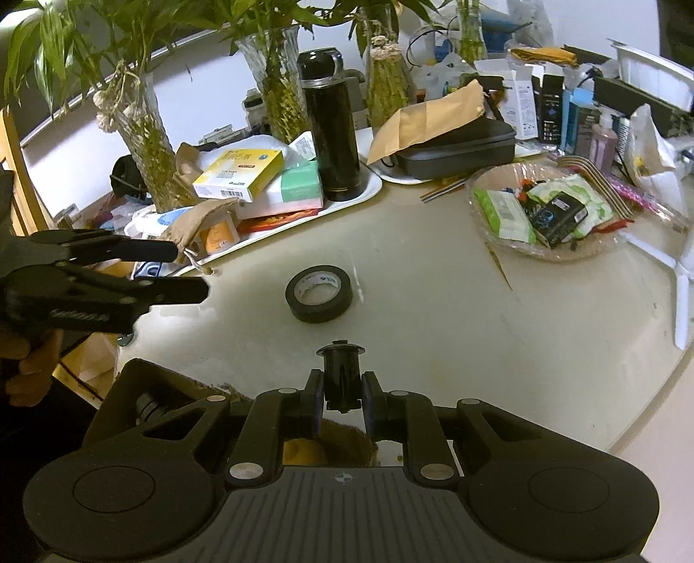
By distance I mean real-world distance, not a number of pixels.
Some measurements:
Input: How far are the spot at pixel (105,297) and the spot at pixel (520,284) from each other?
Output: 0.379 m
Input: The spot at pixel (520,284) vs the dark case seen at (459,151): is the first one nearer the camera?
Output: yes
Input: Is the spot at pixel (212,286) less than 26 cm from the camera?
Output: no
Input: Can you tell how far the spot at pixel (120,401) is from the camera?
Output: 0.238 m
